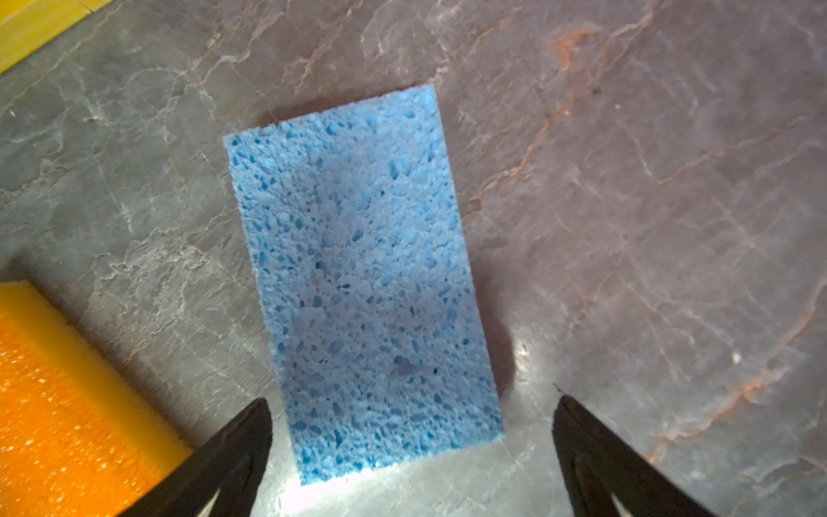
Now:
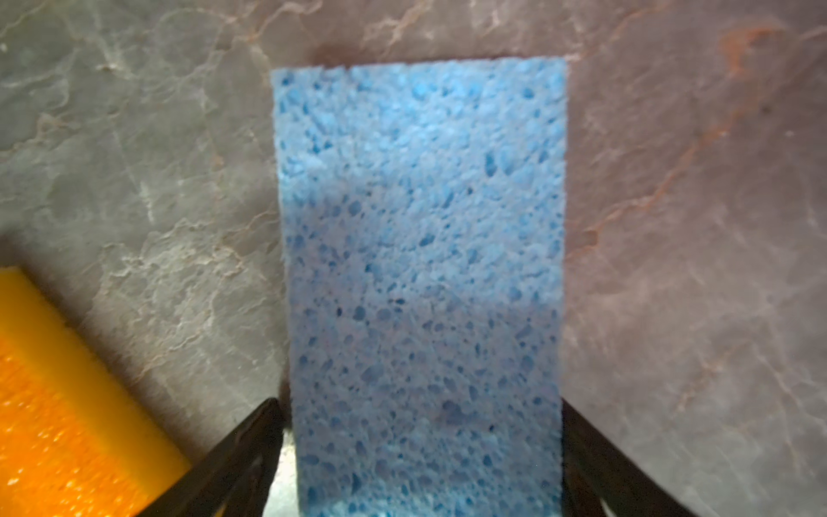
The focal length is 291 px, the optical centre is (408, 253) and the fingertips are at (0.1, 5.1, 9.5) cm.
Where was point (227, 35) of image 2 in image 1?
[180, 84]
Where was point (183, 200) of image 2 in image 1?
[155, 213]
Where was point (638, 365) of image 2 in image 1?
[530, 303]
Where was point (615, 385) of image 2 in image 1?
[513, 322]
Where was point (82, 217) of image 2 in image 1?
[76, 235]
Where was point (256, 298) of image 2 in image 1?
[217, 284]
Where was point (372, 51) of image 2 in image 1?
[291, 84]
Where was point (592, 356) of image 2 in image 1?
[491, 300]
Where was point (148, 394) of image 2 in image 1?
[136, 373]
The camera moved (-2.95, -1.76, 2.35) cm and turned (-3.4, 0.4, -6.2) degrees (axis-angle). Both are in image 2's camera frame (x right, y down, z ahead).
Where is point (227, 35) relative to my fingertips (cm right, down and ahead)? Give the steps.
In image 1: (180, 84)
Lens distortion: small
With the camera's turn undone = (180, 84) rotated by (3.4, -0.4, 6.2) degrees = (189, 34)
Disparity in x = 189 - 227 = -38 px
Pixels from centre = 189 - 408 = -219 px
Depth = (focal length * move right - pixels from centre * move ahead) / disparity = (291 * (-2.95) - (-219) * 2.35) / (-38) = (-858.45 - (-514.65)) / (-38) = -343.8 / (-38) = 9.0 cm
Right of the camera: about -5.6 cm
Down from the camera: about -6.3 cm
Offset = (right, down, depth) - fingertips = (-5.6, -6.3, 9.0) - (0.1, 5.1, 9.5) = (-5.7, -11.4, -0.5) cm
Between the fingers? no
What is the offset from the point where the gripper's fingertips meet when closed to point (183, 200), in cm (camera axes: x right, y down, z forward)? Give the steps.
In image 1: (155, 213)
Lens distortion: small
With the camera's turn undone = (155, 213) rotated by (3.4, -0.4, 6.2) degrees = (155, 167)
Disparity in y = 167 - 200 = -33 px
Pixels from centre = 167 - 253 = -86 px
Depth = (focal length * move down - pixels from centre * move ahead) / disparity = (291 * (-1.76) - (-86) * 2.35) / (-33) = (-512.16 - (-202.1)) / (-33) = -310.06 / (-33) = 9.4 cm
Right of the camera = (x - centre x) * depth / focal length = (183 - 408) * 9.4 / 291 = -7.3 cm
Down from the camera = (y - centre y) * depth / focal length = (200 - 253) * 9.4 / 291 = -1.7 cm
Offset = (right, down, depth) - fingertips = (-7.3, -1.7, 9.4) - (0.1, 5.1, 9.5) = (-7.4, -6.8, -0.1) cm
Between the fingers? no
